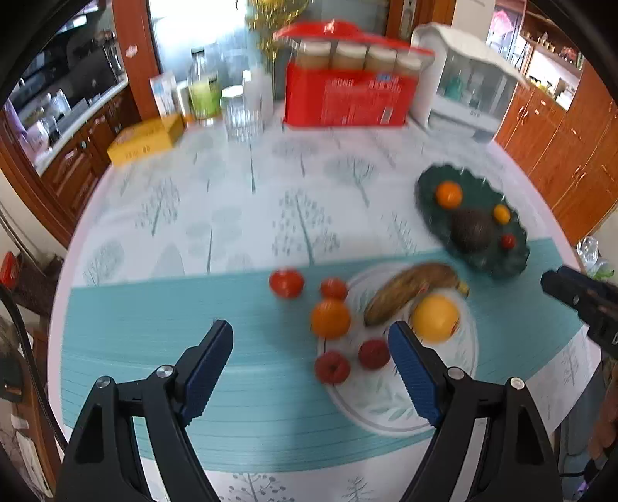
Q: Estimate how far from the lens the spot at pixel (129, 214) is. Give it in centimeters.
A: Around 32.1 centimeters.
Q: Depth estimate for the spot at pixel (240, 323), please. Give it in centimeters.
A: Somewhere near 24.5 centimeters.
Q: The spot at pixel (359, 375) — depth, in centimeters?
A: Depth: 22.0 centimeters.
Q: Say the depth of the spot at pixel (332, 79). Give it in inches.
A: I'd estimate 13.2 inches.
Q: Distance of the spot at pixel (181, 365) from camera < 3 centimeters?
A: nope
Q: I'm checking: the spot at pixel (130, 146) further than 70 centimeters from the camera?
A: nope
